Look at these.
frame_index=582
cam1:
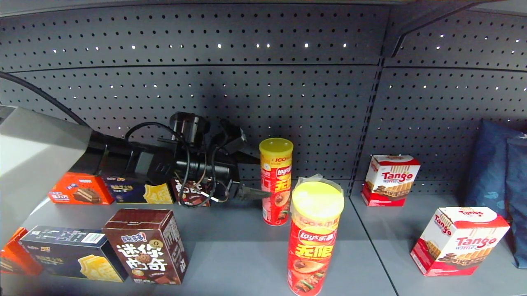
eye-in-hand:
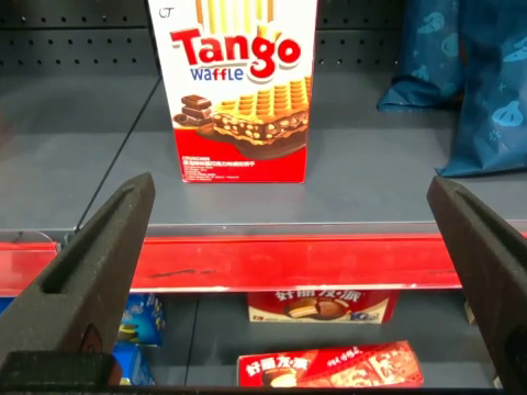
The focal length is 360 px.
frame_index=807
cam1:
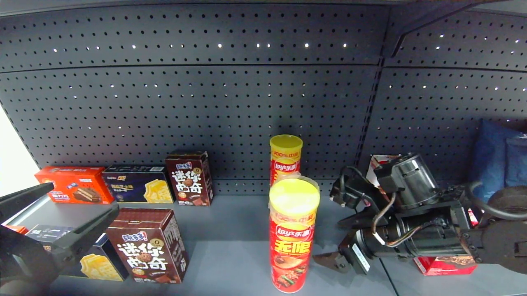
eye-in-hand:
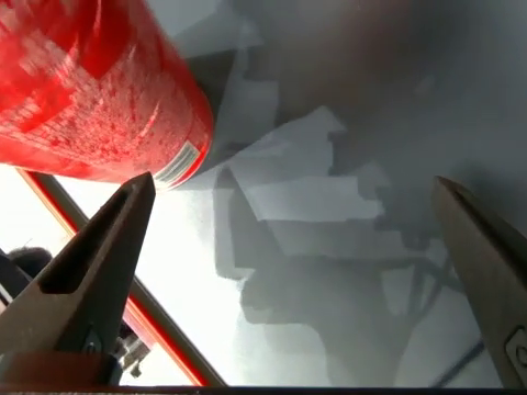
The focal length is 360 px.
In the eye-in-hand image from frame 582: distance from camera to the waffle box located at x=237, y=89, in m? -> About 0.259 m
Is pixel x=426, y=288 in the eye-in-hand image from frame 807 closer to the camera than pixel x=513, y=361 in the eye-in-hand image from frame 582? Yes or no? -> No
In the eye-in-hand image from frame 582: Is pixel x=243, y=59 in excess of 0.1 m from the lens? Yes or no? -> Yes
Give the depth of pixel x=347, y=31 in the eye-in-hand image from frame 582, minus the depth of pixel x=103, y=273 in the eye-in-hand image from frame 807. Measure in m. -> 0.380 m
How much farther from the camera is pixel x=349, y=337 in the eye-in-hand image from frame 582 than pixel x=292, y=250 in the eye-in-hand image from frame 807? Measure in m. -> 0.444 m
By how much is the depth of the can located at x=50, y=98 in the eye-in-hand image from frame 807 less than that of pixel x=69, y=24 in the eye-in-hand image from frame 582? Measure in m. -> 0.372 m
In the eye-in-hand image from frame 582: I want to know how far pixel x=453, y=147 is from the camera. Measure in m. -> About 0.339 m
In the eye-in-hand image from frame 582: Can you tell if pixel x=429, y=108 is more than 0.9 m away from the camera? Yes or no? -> No
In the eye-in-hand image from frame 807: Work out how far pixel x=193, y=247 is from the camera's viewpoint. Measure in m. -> About 0.190 m
